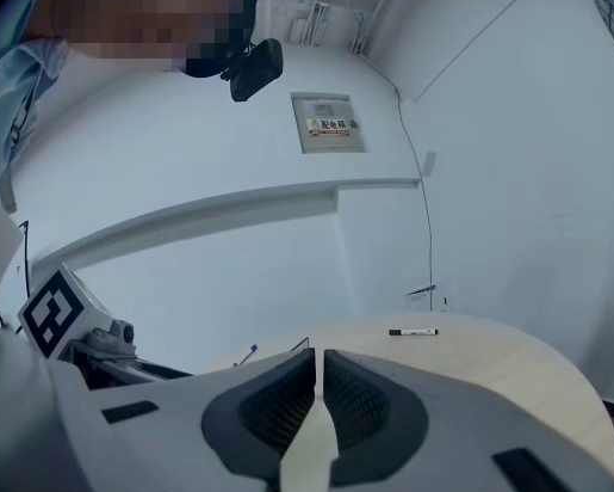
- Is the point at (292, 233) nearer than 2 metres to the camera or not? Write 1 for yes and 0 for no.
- 1
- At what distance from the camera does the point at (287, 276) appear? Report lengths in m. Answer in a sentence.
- The estimated depth of the point at (287, 276) from the camera is 1.120 metres.
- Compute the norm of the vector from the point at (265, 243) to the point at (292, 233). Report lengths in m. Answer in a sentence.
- Between the point at (265, 243) and the point at (292, 233), the distance is 0.185 metres.
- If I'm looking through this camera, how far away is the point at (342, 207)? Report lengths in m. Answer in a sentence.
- The point at (342, 207) has a depth from the camera of 1.148 metres.
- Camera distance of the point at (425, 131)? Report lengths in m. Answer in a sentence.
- Measured from the camera, the point at (425, 131) is 1.146 metres away.
